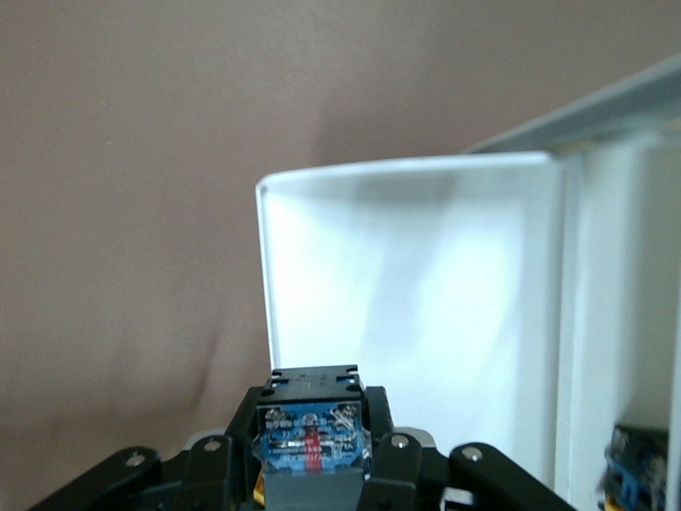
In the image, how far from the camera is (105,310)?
0.332 m

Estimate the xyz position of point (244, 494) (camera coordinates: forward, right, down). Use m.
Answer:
(0.124, -0.030, 0.072)

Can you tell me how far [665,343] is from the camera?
0.862 ft

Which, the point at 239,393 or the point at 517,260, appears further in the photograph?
the point at 239,393

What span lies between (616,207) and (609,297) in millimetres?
58

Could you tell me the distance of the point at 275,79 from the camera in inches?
12.39

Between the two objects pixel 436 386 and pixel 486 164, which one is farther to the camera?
pixel 436 386

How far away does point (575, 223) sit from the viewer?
0.255m

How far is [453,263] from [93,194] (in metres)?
0.277

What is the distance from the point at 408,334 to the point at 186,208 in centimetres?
19.7

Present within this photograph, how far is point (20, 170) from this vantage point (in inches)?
12.40

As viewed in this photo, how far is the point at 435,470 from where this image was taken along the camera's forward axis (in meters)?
0.110

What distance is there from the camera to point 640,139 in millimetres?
253

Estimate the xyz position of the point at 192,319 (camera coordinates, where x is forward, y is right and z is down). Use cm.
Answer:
(33.6, -12.3, 5.1)

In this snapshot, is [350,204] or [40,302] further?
[40,302]

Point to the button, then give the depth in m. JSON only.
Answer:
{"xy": [312, 440], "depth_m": 0.125}

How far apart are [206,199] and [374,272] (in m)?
0.154

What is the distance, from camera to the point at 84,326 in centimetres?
33.3
